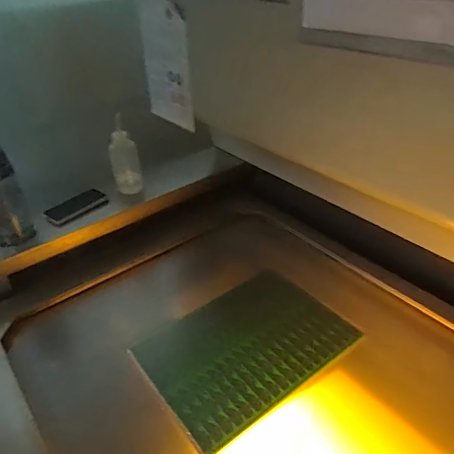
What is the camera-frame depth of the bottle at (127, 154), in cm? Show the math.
Edges: (115, 113), (132, 194)
Real size across the line of sight: about 22.7 cm
Size in pixels = sqrt((132 - 115)^2 + (194 - 113)^2) = 83 px
Focal length: about 420 px
Depth = focal length * real size / size in pixels = 420 * 22.7 / 83 = 114.9 cm
